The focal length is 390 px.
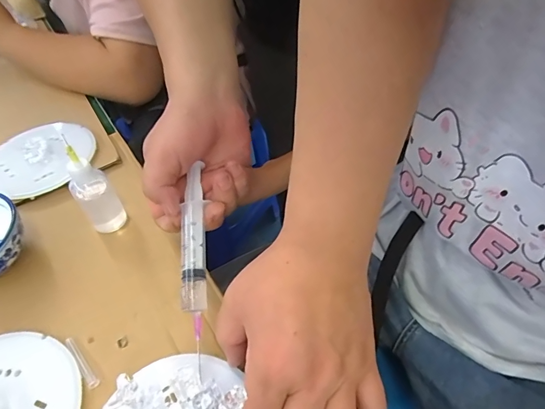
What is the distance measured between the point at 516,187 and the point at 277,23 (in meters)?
0.423

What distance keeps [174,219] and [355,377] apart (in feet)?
0.645

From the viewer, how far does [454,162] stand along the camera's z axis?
30.3 cm

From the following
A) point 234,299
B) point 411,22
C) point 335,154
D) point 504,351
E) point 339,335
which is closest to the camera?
point 411,22

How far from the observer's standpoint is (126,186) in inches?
17.84

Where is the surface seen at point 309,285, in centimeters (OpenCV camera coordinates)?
(2.4, 5.3, 25.4)

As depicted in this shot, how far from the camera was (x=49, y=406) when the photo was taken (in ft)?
0.968

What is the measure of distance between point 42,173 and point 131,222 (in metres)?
0.138

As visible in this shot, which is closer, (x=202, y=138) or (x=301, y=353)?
(x=301, y=353)

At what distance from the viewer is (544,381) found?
397 mm

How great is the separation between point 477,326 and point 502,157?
0.678 feet

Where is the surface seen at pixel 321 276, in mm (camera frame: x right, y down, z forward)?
(32, 47, 254)

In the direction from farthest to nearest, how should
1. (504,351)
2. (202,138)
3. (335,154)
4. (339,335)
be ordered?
(504,351) → (202,138) → (339,335) → (335,154)

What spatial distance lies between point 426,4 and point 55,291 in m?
0.380

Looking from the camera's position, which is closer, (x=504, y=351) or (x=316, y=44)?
(x=316, y=44)

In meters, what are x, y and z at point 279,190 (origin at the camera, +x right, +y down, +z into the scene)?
(0.008, -0.017, 0.455)

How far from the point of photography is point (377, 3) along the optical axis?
7.75 inches

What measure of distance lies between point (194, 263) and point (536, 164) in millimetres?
260

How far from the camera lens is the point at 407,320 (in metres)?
0.445

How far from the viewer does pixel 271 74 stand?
0.652 metres

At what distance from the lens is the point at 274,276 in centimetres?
26.1

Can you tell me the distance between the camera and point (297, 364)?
9.35 inches

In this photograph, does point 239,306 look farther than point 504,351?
No
